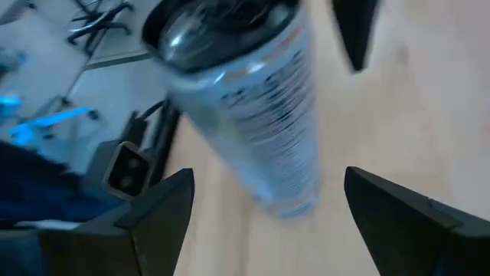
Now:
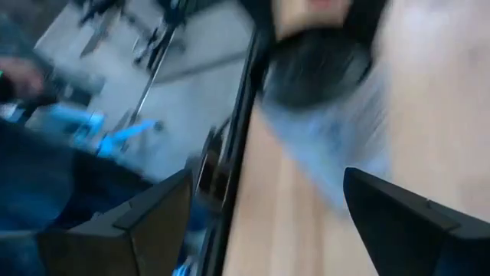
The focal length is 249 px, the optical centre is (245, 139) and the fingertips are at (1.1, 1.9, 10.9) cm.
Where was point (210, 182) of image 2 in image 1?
[125, 173]
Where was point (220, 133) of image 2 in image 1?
[144, 118]
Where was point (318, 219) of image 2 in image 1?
[246, 218]
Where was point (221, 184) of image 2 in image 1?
[141, 175]
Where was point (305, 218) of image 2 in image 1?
[232, 217]
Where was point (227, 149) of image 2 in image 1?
[153, 136]
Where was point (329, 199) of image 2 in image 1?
[259, 197]
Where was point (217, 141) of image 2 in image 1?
[139, 126]
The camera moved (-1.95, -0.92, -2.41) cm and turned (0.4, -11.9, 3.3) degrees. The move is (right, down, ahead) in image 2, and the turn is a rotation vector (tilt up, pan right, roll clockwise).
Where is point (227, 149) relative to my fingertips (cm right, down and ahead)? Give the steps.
In image 1: (153, 136)
Lens distortion: small
Corrected for the turn = (153, 136) rotated by (-0.4, 11.9, -3.3) degrees = (208, 141)
Shift in x = 208 − 227 = -19 px
Pixels from centre = 208 − 245 = -37 px
Depth = (focal length × move right − pixels from centre × move ahead) / shift = (249 × (-1.95) − (-37) × (-2.41)) / (-19) = (-485.55 − 89.17) / (-19) = -574.72 / (-19) = 30.2 cm
Right of the camera = (x − centre x) × depth / focal length = (227 − 245) × 30.2 / 249 = -2.2 cm
Down from the camera = (y − centre y) × depth / focal length = (149 − 139) × 30.2 / 249 = 1.2 cm
From the fingertips = (right, down, depth) − fingertips = (-2.2, 1.2, 30.2) − (1.1, 1.9, 10.9) = (-3.3, -0.7, 19.3) cm
Between the fingers? no
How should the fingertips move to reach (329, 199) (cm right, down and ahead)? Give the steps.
In image 1: (259, 197)
Lens distortion: small, but there's too little parallax to triangulate reliably
Estimated depth ≈ 22.1 cm
Right of the camera = (x − centre x) × depth / focal length = (329 − 245) × 22.1 / 249 = 7.5 cm
Down from the camera = (y − centre y) × depth / focal length = (199 − 139) × 22.1 / 249 = 5.3 cm
From the fingertips = (right, down, depth) − fingertips = (7.5, 5.3, 22.1) − (1.1, 1.9, 10.9) = (6.4, 3.4, 11.2) cm
Between the fingers? no
